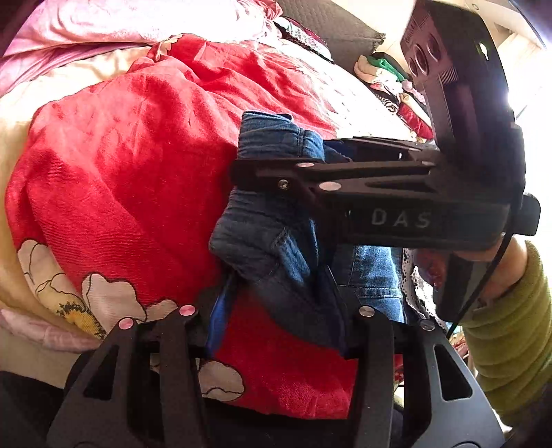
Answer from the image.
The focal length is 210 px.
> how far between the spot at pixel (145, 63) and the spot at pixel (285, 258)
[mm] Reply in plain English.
Going straight from the spot at pixel (145, 63) to the spot at pixel (285, 258) covers 257 millimeters.
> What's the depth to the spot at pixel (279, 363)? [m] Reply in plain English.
Looking through the camera, the spot at pixel (279, 363) is about 0.089 meters away.
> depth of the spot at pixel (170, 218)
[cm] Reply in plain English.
From the lens, the spot at pixel (170, 218) is about 10.8 centimeters away.
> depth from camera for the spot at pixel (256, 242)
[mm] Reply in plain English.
The camera is separated from the spot at pixel (256, 242) by 96 millimeters.
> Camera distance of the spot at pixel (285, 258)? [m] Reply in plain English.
The camera sees the spot at pixel (285, 258) at a depth of 0.094 meters.
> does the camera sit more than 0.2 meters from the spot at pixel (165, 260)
no
